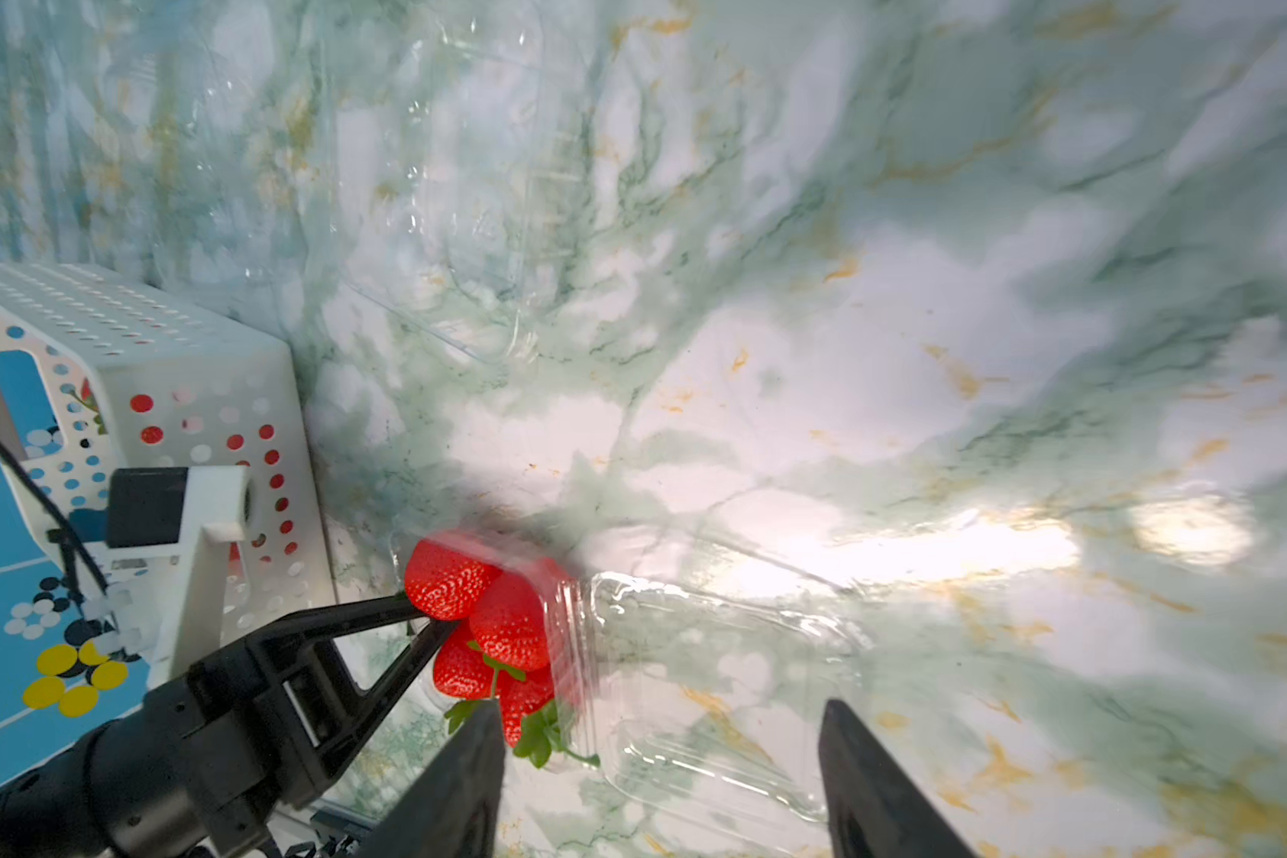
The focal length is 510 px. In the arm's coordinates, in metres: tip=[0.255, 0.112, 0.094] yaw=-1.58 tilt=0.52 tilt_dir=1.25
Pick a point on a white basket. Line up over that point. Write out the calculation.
White basket: at (147, 325)
Going straight down, the gripper lands at: (770, 534)
Offset right in the image ≈ -0.316 m
Offset up in the image ≈ 0.048 m
Image right, in the arm's axes = (cos(yaw), sin(yaw)) = (cos(-1.58), sin(-1.58)) = (-0.009, -1.000)
Image up, in the arm's axes = (-sin(yaw), cos(yaw)) = (1.000, -0.009)
Move = offset right × image right + offset up × image up = -0.316 × (-0.009, -1.000) + 0.048 × (1.000, -0.009) = (0.051, 0.316) m
New position = tip + move = (0.255, 0.112) + (0.051, 0.316) = (0.306, 0.428) m
Distance to move = √(0.051² + 0.316²) = 0.320 m
Lined up before moving (within 0.02 m)? 0.320 ≥ 0.02, so no
